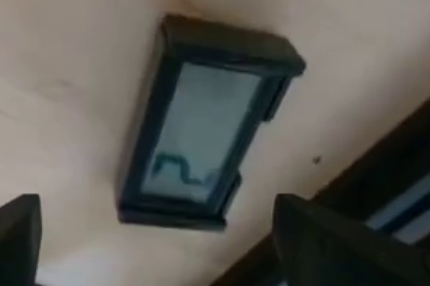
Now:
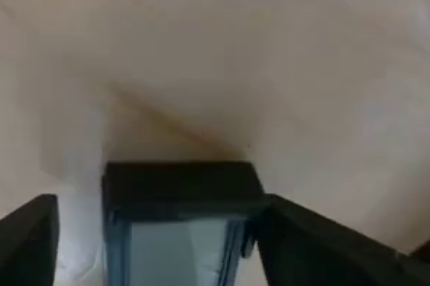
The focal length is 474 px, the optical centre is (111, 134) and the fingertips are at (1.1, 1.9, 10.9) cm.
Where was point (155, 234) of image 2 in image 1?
[199, 85]
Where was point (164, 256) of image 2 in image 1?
[197, 112]
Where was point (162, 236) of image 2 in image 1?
[204, 88]
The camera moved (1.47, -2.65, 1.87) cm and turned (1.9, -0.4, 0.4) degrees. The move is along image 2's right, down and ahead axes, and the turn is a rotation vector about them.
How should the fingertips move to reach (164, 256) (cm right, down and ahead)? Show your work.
In image 1: (197, 112)
Lens distortion: small
With the camera's turn undone = (197, 112) rotated by (-1.9, 0.4, -0.4) degrees = (200, 127)
Parallax in y = 127 - 256 = -129 px
Pixels from centre = 127 - 134 = -7 px
Depth = (focal length · move down - pixels from centre · move ahead) / parallax = (474 · (-2.65) - (-7) · 1.87) / (-129) = (-1256.1 - (-13.09)) / (-129) = -1243.01 / (-129) = 9.6 cm
Right of the camera = (x - centre x) · depth / focal length = (164 - 111) · 9.6 / 474 = 1.1 cm
Down from the camera = (y - centre y) · depth / focal length = (256 - 134) · 9.6 / 474 = 2.5 cm
Offset = (right, down, depth) - fingertips = (1.1, 2.5, 9.6) - (1.1, 1.9, 10.9) = (0.0, 0.6, -1.3) cm
Between the fingers? yes
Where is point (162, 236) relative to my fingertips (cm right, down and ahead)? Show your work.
In image 1: (204, 88)
Lens distortion: small
With the camera's turn undone = (204, 88) rotated by (-1.9, 0.4, -0.4) degrees = (207, 103)
Parallax in y = 103 - 236 = -133 px
Pixels from centre = 103 - 134 = -31 px
Depth = (focal length · move down - pixels from centre · move ahead) / parallax = (474 · (-2.65) - (-31) · 1.87) / (-133) = (-1256.1 - (-57.97)) / (-133) = -1198.13 / (-133) = 9.0 cm
Right of the camera = (x - centre x) · depth / focal length = (162 - 111) · 9.0 / 474 = 1.0 cm
Down from the camera = (y - centre y) · depth / focal length = (236 - 134) · 9.0 / 474 = 1.9 cm
Offset = (right, down, depth) - fingertips = (1.0, 1.9, 9.0) - (1.1, 1.9, 10.9) = (-0.1, 0.0, -1.9) cm
Between the fingers? yes
